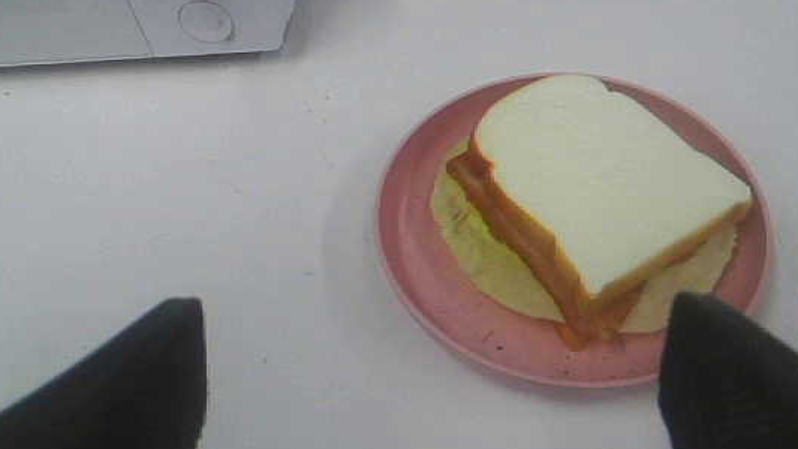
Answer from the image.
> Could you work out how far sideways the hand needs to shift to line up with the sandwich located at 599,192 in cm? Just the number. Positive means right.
8.9
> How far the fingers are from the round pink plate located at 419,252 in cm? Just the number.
30.9
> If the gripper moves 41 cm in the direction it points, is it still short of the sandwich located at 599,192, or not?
No.
